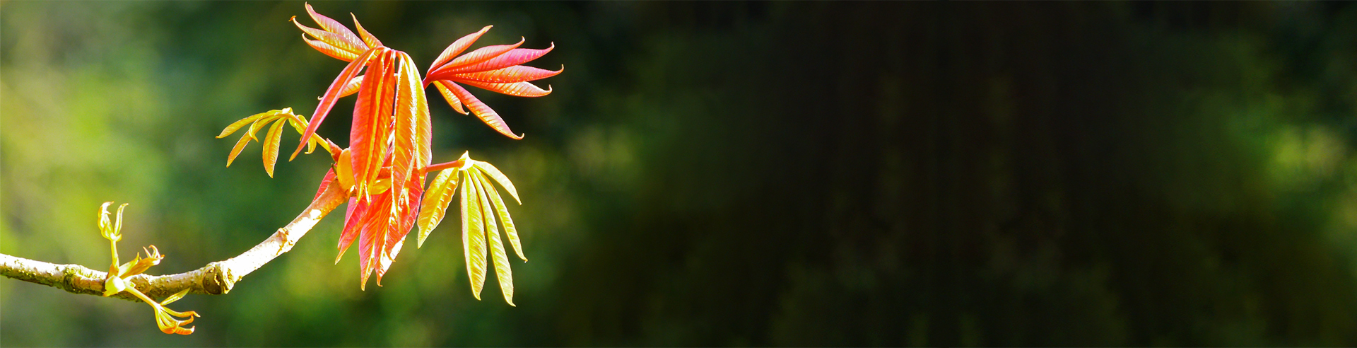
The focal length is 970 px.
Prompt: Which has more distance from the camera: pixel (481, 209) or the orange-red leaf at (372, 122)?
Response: pixel (481, 209)

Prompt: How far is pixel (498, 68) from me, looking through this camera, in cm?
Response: 39.7 centimeters

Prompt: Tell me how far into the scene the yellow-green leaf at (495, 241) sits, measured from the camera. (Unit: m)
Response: 0.423 meters

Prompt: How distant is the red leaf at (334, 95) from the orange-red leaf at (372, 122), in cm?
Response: 1.6 centimeters

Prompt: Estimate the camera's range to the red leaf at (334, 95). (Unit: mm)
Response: 345 millimeters

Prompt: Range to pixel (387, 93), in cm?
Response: 36.0 centimeters

